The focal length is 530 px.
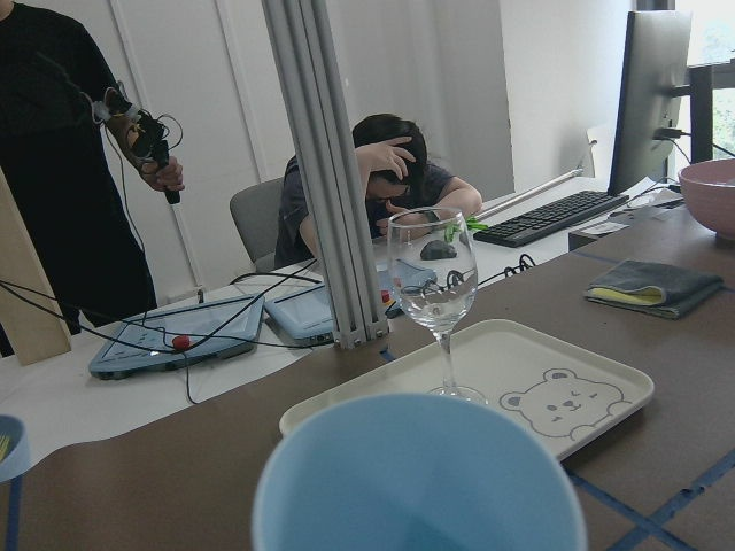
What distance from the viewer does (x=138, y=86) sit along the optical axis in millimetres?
2186

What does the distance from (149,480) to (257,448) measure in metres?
0.100

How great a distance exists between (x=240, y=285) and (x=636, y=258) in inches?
32.21

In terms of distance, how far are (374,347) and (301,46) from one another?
34.8 centimetres

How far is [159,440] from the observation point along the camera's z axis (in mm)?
547

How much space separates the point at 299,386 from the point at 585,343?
32.3 centimetres

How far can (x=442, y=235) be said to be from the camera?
0.434 metres

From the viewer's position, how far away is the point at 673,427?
44.9 centimetres

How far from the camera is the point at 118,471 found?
50.9 cm

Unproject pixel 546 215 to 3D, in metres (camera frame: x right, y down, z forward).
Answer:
(0.454, -0.162, 1.363)

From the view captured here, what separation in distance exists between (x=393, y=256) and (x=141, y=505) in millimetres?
305

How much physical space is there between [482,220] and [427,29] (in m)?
1.383

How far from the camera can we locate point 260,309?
103.2 cm

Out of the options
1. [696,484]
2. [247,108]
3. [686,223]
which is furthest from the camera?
[247,108]

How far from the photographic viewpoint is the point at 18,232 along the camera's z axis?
98.3cm

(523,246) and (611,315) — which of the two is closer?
(611,315)

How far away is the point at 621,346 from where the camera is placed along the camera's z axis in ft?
1.899

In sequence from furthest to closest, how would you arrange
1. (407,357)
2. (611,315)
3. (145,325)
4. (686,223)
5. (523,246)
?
(523,246), (145,325), (686,223), (611,315), (407,357)

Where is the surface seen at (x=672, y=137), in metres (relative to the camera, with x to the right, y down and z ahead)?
(0.666, -0.310, 1.167)

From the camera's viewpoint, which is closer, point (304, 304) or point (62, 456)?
point (62, 456)

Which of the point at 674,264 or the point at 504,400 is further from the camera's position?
the point at 674,264

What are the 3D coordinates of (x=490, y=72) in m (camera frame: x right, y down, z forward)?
(0.530, -0.888, 2.305)

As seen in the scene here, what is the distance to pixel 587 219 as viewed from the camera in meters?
1.327
